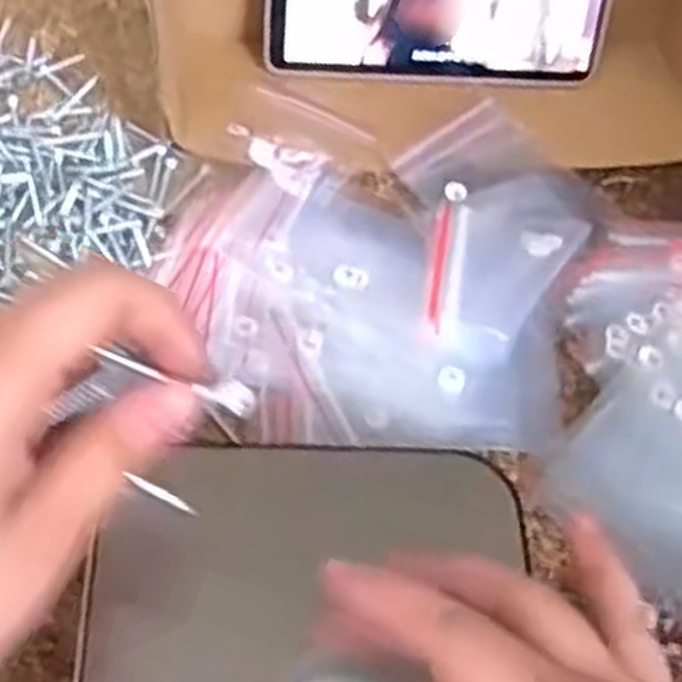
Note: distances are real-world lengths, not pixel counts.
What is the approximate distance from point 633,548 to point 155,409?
0.207 m

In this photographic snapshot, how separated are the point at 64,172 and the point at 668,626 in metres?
0.299

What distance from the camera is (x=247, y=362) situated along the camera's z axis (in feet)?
1.304

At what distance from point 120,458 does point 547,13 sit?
33.9cm

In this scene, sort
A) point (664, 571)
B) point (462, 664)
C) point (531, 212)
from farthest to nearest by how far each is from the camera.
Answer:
point (531, 212) > point (664, 571) > point (462, 664)

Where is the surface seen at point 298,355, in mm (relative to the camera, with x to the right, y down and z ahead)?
(-17, 6, 394)

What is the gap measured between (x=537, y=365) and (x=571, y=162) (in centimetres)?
12.1

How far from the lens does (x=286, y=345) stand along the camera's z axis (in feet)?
1.308

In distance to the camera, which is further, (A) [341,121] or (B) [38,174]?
(A) [341,121]

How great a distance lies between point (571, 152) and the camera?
0.491 m

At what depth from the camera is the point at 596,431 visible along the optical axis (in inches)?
16.03

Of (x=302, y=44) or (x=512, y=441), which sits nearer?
(x=512, y=441)

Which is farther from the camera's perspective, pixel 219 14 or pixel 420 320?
pixel 219 14

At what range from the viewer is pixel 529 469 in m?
0.396

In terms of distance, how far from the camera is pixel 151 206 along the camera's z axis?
1.432 feet

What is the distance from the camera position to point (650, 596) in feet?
1.236

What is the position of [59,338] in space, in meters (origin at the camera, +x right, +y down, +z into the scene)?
(-0.066, -0.001, 0.235)

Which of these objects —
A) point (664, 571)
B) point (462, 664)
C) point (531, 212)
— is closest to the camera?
point (462, 664)

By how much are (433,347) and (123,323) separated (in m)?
0.189

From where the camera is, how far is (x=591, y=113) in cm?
50.4

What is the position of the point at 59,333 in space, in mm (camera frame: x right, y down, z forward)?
(-66, -2, 235)

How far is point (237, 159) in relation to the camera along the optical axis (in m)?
0.458

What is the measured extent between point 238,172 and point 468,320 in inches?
4.91
